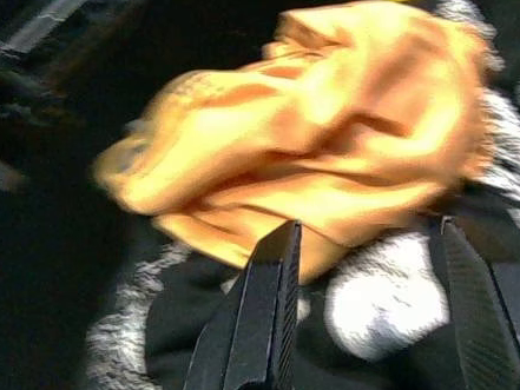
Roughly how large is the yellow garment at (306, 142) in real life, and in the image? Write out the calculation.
Actual span ≈ 15.5 cm
Opposite edges: (163, 229), (479, 38)
Span in the image = √((479 - 163)² + (229 - 38)²) = 369 px
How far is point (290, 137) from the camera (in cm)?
17.8
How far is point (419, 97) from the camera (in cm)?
18.3
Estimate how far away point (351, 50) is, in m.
0.186
